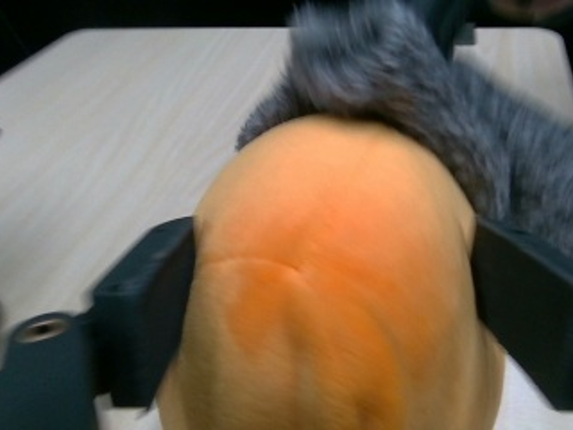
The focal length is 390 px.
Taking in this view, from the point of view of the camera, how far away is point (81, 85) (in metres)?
0.43

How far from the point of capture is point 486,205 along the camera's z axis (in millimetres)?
123

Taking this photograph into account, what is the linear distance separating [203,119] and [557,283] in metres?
0.32

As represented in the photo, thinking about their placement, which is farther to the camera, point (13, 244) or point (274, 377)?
point (13, 244)

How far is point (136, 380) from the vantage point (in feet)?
0.21

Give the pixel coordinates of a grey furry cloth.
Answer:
(457, 115)

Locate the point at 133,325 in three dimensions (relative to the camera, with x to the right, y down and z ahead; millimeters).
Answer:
(-25, 18, 64)

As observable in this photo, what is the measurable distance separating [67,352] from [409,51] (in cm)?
10.6

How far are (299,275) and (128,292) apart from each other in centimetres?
3.1

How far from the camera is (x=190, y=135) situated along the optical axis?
33.0 centimetres

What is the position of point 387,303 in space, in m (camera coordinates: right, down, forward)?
(0.020, 0.017, 0.075)

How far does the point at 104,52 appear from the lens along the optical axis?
19.02 inches

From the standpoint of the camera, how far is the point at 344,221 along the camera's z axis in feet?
0.26

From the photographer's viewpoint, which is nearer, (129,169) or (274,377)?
(274,377)

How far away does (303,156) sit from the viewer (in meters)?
0.09

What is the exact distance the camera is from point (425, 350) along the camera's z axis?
0.07 m

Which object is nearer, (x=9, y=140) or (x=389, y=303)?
(x=389, y=303)

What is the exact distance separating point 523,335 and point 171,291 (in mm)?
68
